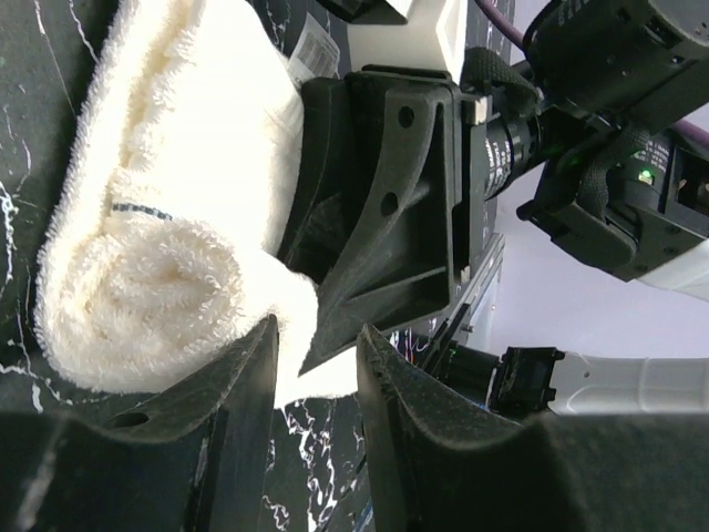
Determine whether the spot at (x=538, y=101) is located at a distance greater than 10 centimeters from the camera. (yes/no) yes
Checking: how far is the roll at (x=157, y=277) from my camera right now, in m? 0.135 meters
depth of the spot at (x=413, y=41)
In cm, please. 18.2 centimeters
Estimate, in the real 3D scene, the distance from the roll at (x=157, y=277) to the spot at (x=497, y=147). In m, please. 0.164 meters
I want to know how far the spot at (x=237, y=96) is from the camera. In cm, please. 16.3 centimeters
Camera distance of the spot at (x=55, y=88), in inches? 5.0 inches
